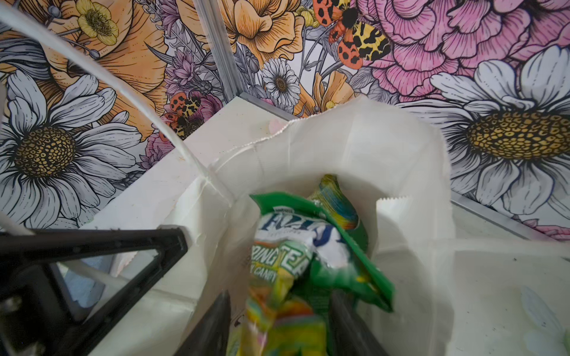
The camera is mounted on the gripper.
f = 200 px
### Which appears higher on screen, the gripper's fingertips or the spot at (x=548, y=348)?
the gripper's fingertips

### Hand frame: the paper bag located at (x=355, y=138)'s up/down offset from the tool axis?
48 mm up

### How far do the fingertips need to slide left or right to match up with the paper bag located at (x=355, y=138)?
63 mm right

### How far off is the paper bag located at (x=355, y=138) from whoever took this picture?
161 mm

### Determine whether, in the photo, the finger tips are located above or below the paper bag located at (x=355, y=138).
below

